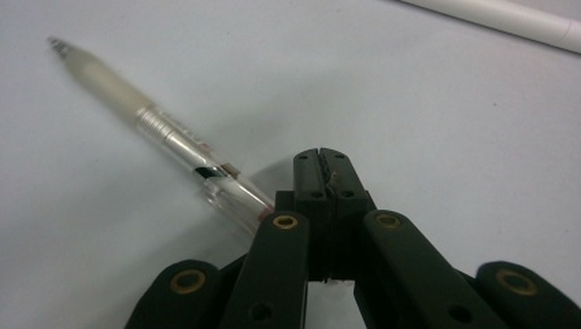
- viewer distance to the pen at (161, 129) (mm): 120
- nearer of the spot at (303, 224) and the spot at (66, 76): spot at (303, 224)
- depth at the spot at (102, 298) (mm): 99
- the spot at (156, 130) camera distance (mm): 120
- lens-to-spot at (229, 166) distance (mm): 117
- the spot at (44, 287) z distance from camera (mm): 99
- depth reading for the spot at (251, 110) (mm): 127
